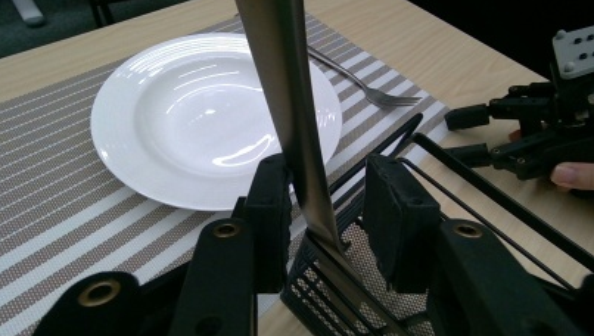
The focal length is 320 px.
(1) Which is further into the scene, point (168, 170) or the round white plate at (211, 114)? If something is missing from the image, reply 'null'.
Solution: The round white plate at (211, 114).
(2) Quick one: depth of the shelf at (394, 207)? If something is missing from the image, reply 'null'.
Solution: null
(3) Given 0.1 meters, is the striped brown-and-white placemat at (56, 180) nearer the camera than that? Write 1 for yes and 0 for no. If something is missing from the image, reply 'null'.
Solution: 0
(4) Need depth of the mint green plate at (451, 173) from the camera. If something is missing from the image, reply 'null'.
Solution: null
